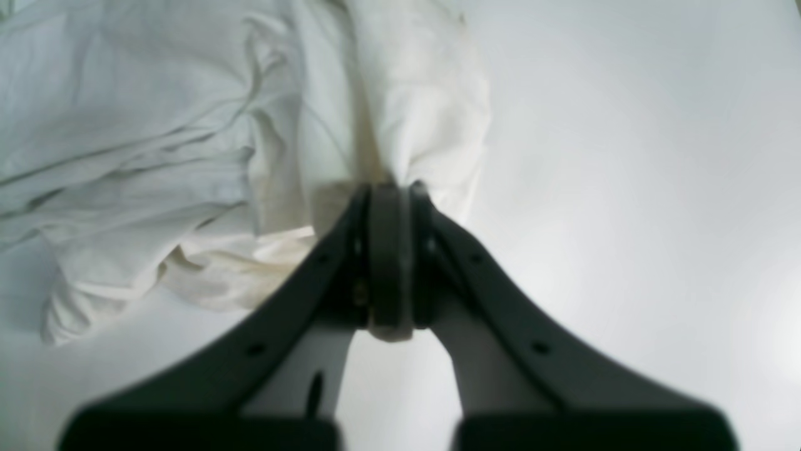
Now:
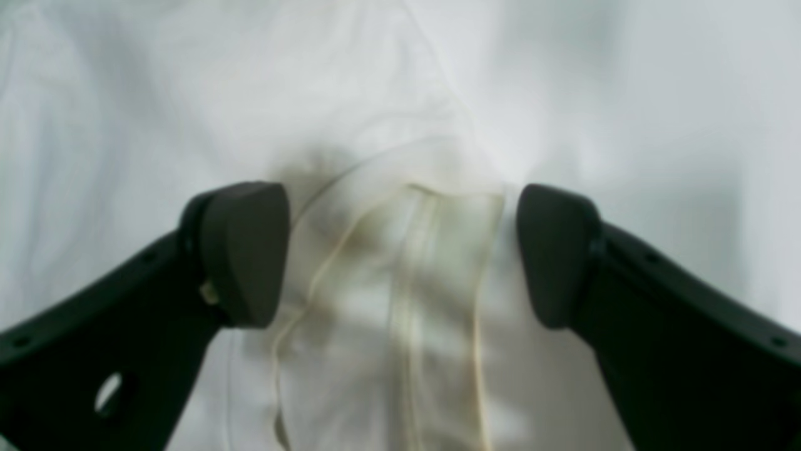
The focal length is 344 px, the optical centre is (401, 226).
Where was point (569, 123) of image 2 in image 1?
out of view
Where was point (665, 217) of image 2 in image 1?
[517, 24]
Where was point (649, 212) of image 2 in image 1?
[511, 21]
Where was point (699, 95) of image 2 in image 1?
out of view
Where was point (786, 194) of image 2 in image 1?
[563, 21]
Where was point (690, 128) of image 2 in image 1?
out of view
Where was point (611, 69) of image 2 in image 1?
out of view
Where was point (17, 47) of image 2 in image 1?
out of view
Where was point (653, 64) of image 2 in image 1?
out of view
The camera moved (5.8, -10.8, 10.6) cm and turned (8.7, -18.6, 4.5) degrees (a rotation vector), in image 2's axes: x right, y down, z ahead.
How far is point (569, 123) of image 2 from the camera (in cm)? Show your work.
Same point in image 1: out of view, so can't triangulate
Estimated depth ≈ 12.2 cm
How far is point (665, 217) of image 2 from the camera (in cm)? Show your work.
Same point in image 1: (517, 24)
Lens distortion: small
With the camera's turn undone = (517, 24) rotated by (-8.7, 18.6, -4.5) degrees = (628, 49)
Shift in y = 49 - 217 = -168 px
Pixels from centre = 49 - 226 = -177 px
Depth = (focal length * move down - pixels from centre * move ahead) / shift = (344 * (-10.8) - (-177) * 10.6) / (-168) = (-3715.2 - (-1876.2)) / (-168) = -1839 / (-168) = 10.9 cm
